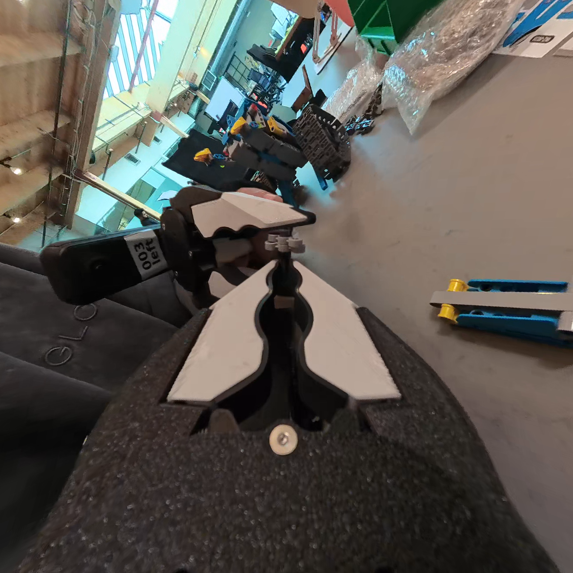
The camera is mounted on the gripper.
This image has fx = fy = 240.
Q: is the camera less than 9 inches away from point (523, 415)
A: Yes
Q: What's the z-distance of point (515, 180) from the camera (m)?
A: Its depth is about 0.154 metres.
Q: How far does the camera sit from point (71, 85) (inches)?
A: That's 158.6 inches.
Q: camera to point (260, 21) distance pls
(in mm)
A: The depth is 4548 millimetres.
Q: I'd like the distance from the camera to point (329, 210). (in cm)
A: Around 32.7 centimetres.
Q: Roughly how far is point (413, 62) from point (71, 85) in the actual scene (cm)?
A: Roughly 617.9 centimetres in a straight line.
